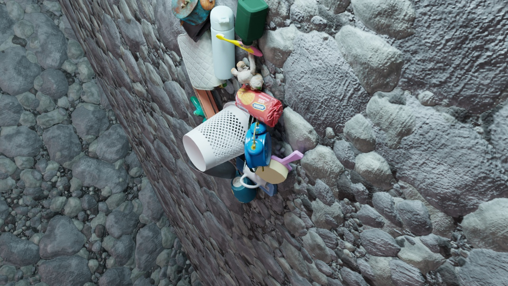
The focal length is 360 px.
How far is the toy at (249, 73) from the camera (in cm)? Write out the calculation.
Edge pixels: (237, 62), (260, 89)
Actual size ≈ 9.9 cm
Size in pixels = √((260 - 237)² + (89 - 62)²) = 35 px
Depth = focal length × actual size / size in pixels = 360 × 9.9 / 35 = 101.8 cm
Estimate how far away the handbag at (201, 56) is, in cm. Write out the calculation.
Edge pixels: (185, 33), (203, 90)
Actual size ≈ 19.3 cm
Size in pixels = √((203 - 185)² + (90 - 33)²) = 60 px
Depth = focal length × actual size / size in pixels = 360 × 19.3 / 60 = 115.8 cm
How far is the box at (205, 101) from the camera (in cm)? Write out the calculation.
Edge pixels: (195, 88), (207, 118)
Actual size ≈ 11.5 cm
Size in pixels = √((207 - 195)² + (118 - 88)²) = 32 px
Depth = focal length × actual size / size in pixels = 360 × 11.5 / 32 = 129.4 cm
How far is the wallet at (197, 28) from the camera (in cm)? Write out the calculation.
Edge pixels: (209, 11), (187, 33)
Actual size ≈ 9.3 cm
Size in pixels = √((209 - 187)² + (33 - 11)²) = 31 px
Depth = focal length × actual size / size in pixels = 360 × 9.3 / 31 = 108.0 cm
